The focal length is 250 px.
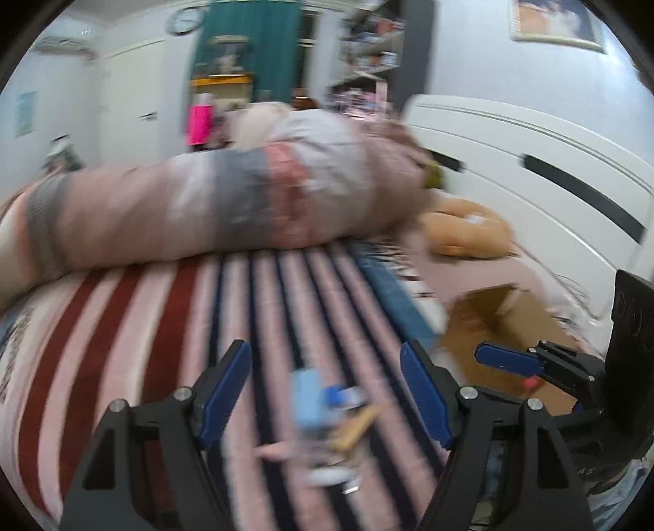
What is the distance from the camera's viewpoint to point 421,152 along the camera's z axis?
0.681 m

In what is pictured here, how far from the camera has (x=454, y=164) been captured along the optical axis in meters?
0.946

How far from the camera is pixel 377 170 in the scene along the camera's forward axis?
588mm

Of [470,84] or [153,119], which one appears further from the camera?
[153,119]

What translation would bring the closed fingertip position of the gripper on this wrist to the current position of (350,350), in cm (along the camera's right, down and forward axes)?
(4.1, 9.1, 28.2)

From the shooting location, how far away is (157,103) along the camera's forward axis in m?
1.841

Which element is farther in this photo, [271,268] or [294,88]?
[294,88]

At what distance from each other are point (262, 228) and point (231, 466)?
49.8 cm

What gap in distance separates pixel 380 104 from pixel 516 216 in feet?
4.383

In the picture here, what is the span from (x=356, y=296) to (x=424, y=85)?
151.1 centimetres

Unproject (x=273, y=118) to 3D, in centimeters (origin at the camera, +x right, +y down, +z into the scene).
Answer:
(-40.3, -120.9, 161.3)

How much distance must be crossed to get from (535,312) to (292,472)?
0.422 metres

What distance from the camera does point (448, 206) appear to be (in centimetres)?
72.0

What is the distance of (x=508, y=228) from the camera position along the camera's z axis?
0.633 meters

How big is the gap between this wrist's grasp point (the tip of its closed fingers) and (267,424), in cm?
23.4

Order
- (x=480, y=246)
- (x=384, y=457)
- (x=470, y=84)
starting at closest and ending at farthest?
1. (x=384, y=457)
2. (x=480, y=246)
3. (x=470, y=84)

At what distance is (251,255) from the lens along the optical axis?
620 millimetres

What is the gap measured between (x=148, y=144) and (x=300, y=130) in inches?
109.64

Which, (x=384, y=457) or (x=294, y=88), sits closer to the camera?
(x=384, y=457)

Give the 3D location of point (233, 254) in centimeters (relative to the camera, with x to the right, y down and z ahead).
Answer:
(-23.8, -5.6, 61.1)

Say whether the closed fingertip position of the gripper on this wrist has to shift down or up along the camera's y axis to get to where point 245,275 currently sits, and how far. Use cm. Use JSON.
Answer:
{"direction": "up", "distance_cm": 3.7}

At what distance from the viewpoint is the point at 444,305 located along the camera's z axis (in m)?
0.508

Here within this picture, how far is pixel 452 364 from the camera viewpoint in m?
0.285

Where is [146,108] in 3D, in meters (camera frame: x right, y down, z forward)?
(-2.074, -1.931, 1.826)

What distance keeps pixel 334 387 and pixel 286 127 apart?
26.89 inches

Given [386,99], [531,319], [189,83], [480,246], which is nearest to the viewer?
[531,319]

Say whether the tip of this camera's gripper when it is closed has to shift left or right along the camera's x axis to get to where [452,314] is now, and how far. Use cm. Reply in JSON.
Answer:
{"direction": "right", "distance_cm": 15.5}
